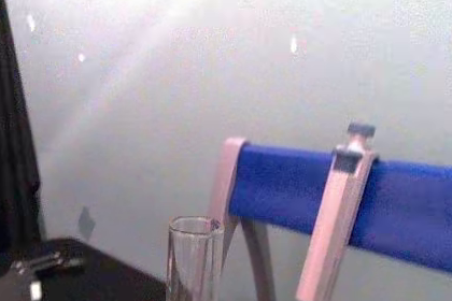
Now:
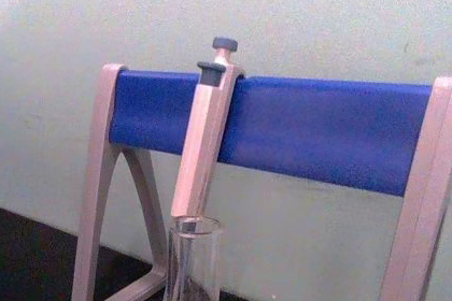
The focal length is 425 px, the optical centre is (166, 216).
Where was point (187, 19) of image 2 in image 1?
[310, 91]
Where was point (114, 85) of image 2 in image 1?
[237, 158]
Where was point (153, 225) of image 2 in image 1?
[263, 291]
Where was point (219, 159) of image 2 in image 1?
[350, 242]
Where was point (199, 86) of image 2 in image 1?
[333, 171]
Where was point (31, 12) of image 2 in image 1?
[152, 79]
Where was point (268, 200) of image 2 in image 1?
[392, 277]
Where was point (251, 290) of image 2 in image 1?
out of view
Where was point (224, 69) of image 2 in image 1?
[361, 156]
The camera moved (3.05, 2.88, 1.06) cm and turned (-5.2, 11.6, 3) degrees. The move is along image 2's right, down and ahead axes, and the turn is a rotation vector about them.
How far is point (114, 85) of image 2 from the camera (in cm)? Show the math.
Match in image 1: (237, 158)
Lens distortion: small
Corrected for the turn = (237, 158) rotated by (5.2, -11.6, -3) degrees = (147, 118)
Disparity in x = 147 - 114 = 33 px
Pixels from centre = 147 - 166 = -19 px
Depth = (focal length · move right - pixels from centre · move ahead) / disparity = (425 · 3.05 - (-19) · 1.06) / 33 = (1296.25 - (-20.14)) / 33 = 1316.39 / 33 = 39.9 cm
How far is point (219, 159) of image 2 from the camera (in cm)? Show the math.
Match in image 1: (350, 242)
Lens distortion: small
Corrected for the turn = (350, 242) rotated by (5.2, -11.6, -3) degrees = (255, 196)
Disparity in y = 196 - 159 = 37 px
Pixels from centre = 196 - 216 = -20 px
Depth = (focal length · move down - pixels from centre · move ahead) / disparity = (425 · 2.88 - (-20) · 1.06) / 37 = (1224 - (-21.2)) / 37 = 1245.2 / 37 = 33.7 cm
